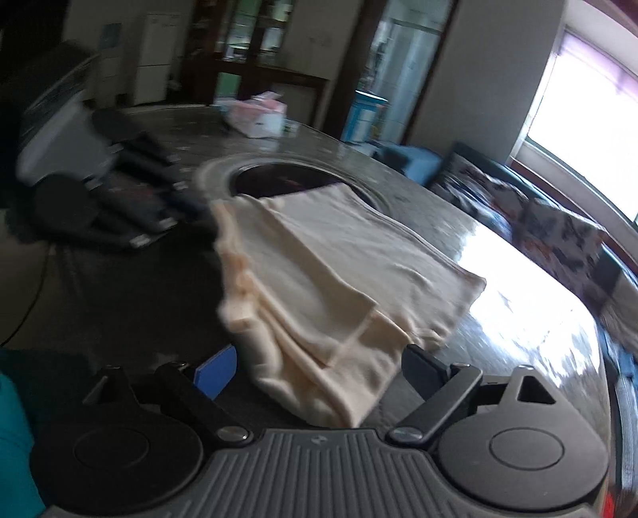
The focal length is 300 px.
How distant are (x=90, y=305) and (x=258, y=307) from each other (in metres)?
0.141

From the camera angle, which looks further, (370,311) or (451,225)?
(451,225)

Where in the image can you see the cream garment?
(343, 279)

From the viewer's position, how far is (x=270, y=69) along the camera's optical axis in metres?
1.874

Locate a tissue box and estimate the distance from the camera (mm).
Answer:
[259,115], 563 mm

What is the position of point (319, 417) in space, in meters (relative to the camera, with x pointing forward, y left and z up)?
(0.173, -0.001, -0.089)

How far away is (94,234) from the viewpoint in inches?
5.57

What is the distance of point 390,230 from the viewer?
0.411m

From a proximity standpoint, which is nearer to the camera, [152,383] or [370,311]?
[152,383]

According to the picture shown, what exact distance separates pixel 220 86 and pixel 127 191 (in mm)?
3551

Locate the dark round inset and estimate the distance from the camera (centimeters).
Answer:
[279,180], 45.6 centimeters

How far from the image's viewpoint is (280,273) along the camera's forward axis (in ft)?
0.882

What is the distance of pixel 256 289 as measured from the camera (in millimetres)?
226

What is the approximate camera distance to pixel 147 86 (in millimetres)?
2734

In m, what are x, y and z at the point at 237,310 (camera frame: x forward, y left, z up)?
(0.194, 0.054, -0.023)

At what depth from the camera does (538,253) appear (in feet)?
4.828

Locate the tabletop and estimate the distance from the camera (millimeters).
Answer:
[497,254], 486 millimeters

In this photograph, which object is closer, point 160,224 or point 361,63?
point 160,224

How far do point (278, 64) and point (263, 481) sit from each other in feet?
10.212

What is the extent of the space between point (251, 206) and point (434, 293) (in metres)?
0.228

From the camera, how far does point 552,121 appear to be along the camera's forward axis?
1.742 meters
